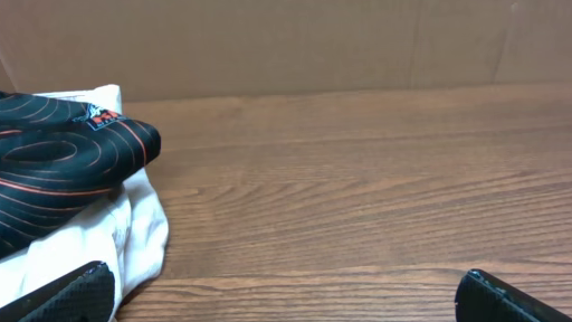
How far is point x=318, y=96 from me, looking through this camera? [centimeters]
Approximately 59.4 centimeters.

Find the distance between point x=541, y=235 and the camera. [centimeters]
Approximately 31.7 centimeters.

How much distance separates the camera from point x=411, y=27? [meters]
Approximately 0.554 meters.

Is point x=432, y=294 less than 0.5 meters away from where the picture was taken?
Yes.

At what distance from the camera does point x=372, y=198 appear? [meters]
Approximately 0.370 meters.

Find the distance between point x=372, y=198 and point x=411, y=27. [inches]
Approximately 12.8 inches.

